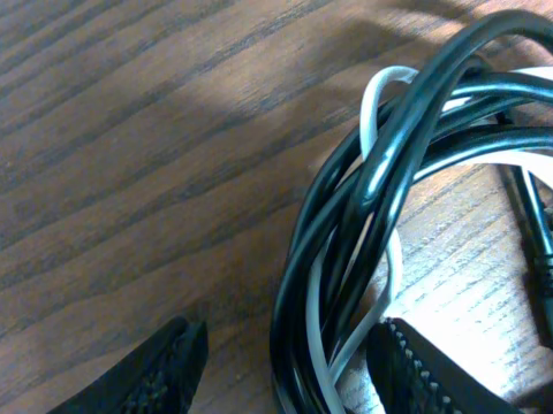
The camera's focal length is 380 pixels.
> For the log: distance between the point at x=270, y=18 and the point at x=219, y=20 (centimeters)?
About 1.3 cm.
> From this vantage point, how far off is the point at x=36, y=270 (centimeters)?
9.8 cm or so.
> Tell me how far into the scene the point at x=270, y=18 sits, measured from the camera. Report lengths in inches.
Somewhere near 3.9 in.
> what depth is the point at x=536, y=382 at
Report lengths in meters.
Depth: 0.102 m.
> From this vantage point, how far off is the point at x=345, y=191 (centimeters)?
The depth is 7.4 cm.
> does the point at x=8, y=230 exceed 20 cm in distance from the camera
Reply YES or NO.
NO
